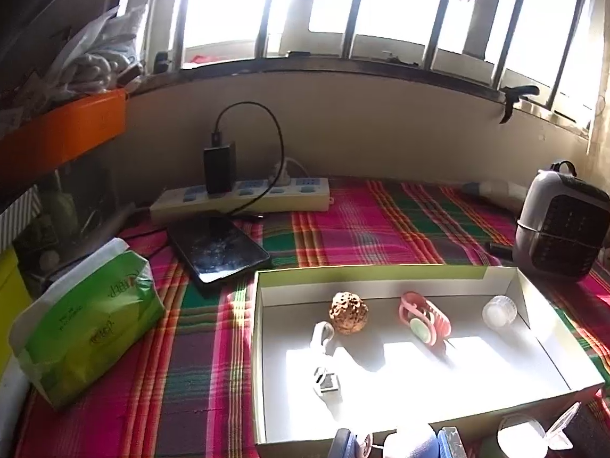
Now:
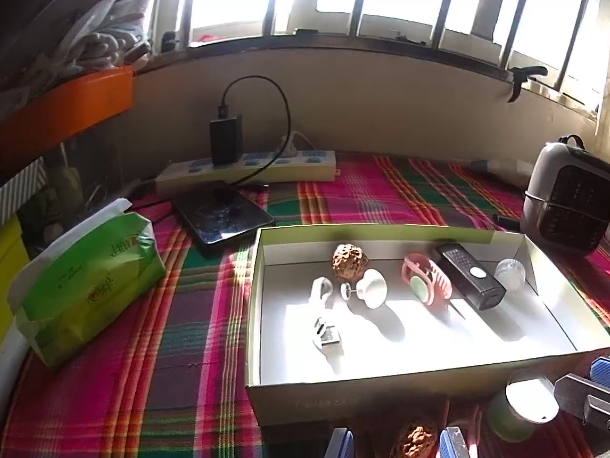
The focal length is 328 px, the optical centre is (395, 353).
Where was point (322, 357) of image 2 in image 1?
[323, 404]
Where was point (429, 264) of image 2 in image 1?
[426, 304]
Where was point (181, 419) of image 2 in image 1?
out of view
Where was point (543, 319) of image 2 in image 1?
[535, 353]
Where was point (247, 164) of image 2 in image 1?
[241, 193]
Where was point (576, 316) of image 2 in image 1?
[567, 351]
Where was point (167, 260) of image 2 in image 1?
[165, 298]
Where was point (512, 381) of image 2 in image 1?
[504, 426]
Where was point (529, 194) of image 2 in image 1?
[522, 224]
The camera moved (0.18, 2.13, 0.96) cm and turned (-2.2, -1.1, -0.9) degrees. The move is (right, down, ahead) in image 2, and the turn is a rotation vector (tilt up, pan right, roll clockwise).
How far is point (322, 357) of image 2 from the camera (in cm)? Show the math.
Same point in image 1: (323, 404)
Lens distortion: small
With the camera's turn undone = (323, 404) rotated by (2.2, 1.1, 0.9) degrees = (329, 390)
Parallax in y = 390 - 357 = 33 px
Pixels from centre = 390 - 353 = 37 px
Depth = (focal length · move down - pixels from centre · move ahead) / parallax = (328 · 2.13 - 37 · 0.96) / 33 = (698.64 - 35.52) / 33 = 663.12 / 33 = 20.1 cm
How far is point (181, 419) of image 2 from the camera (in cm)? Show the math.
Same point in image 1: out of view, so can't triangulate
Depth by eye ≈ 15.3 cm
